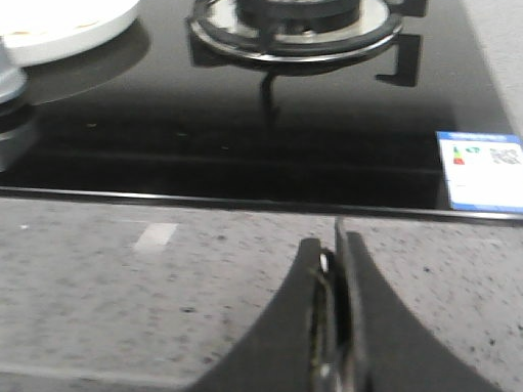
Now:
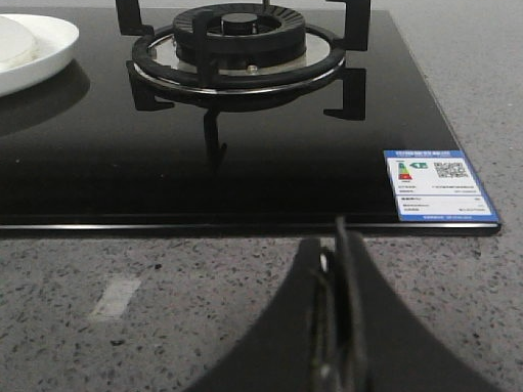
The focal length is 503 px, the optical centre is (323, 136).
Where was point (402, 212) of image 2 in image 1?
[454, 199]
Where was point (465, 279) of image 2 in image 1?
[513, 271]
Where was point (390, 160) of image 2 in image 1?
[443, 142]
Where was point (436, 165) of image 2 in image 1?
[491, 150]
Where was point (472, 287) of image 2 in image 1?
[519, 279]
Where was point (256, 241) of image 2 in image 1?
[311, 218]
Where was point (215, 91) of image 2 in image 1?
[272, 58]
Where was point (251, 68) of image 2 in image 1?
[308, 34]
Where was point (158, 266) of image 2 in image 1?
[220, 237]
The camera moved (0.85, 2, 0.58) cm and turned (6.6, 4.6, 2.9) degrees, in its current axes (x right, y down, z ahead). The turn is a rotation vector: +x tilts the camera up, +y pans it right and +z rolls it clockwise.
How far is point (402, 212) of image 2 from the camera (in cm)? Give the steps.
Same point in image 1: (454, 199)
Lens distortion: small
With the camera's turn undone = (454, 199) rotated by (-6.6, -4.6, -2.9) degrees = (418, 252)
Shift in y = 252 - 212 = 40 px
Pixels from centre = 252 - 136 = 116 px
Depth = (focal length * move down - pixels from centre * move ahead) / shift = (503 * 2 - 116 * 0.58) / 40 = (1006 - 67.28) / 40 = 938.72 / 40 = 23.5 cm
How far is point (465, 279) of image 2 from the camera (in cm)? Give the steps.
Same point in image 1: (513, 271)
Lens distortion: small
With the camera's turn undone = (513, 271) rotated by (-6.6, -4.6, -2.9) degrees = (482, 322)
Shift in y = 322 - 279 = 43 px
Pixels from centre = 322 - 136 = 186 px
Depth = (focal length * move down - pixels from centre * move ahead) / shift = (503 * 2 - 186 * 0.58) / 43 = (1006 - 107.88) / 43 = 898.12 / 43 = 20.9 cm
